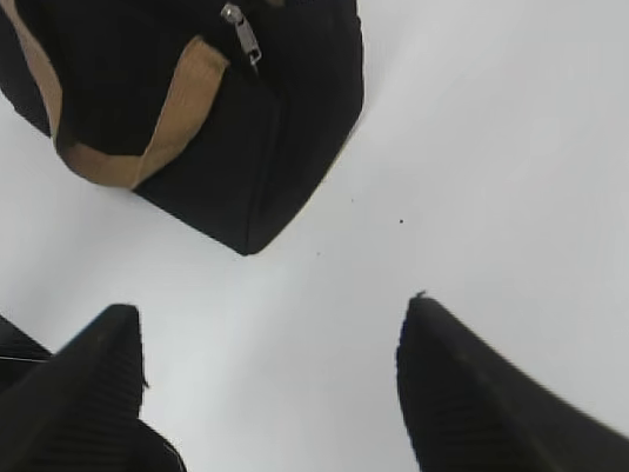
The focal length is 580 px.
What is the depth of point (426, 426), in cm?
10.6
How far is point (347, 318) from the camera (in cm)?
44.3
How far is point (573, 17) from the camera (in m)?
0.501
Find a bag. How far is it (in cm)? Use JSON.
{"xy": [199, 90], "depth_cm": 31.0}
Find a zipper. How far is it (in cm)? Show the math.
Position in the image: (233, 14)
Endpoints: (225, 3), (259, 60)
Size in pixels = √((259 - 225)² + (60 - 3)²) = 66 px
Actual size ≈ 3.3 cm
Distance from the camera = focal length · actual size / size in pixels = 580 · 3.3 / 66 = 29.0 cm
